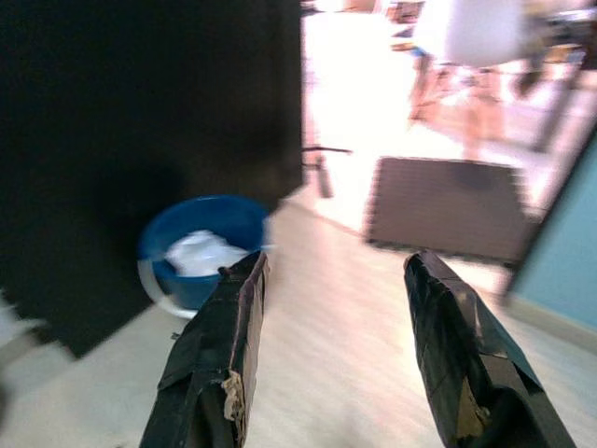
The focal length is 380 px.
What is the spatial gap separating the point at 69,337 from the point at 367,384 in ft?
2.20

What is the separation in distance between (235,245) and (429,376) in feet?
2.99

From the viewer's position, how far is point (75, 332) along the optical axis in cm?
85.0

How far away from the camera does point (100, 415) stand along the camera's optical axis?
0.79 metres

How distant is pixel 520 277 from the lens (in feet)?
2.94

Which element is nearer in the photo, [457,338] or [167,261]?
[457,338]

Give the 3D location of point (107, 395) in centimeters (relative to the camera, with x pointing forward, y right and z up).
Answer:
(81.8, -41.7, -38.2)

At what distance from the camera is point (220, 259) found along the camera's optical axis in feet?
2.92

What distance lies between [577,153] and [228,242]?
78.1 cm

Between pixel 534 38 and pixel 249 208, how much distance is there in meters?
1.05

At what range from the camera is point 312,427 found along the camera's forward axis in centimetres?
76.7

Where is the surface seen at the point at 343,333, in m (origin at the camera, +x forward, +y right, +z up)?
(0.913, 0.104, -0.275)

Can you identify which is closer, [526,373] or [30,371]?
[526,373]

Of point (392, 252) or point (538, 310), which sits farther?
point (392, 252)

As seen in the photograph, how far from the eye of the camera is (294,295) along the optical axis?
99.9 centimetres

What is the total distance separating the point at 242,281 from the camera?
87mm

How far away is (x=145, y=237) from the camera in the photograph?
838mm

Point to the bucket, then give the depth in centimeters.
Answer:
[201,246], 91.9 centimeters
